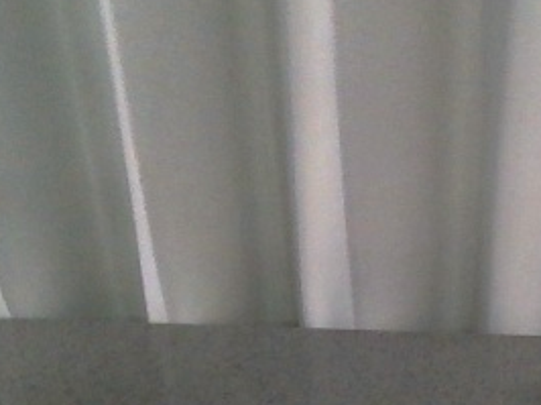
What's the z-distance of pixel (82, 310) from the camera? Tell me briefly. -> In this image, the depth of pixel (82, 310) is roughly 0.79 m.
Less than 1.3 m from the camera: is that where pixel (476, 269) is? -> Yes.
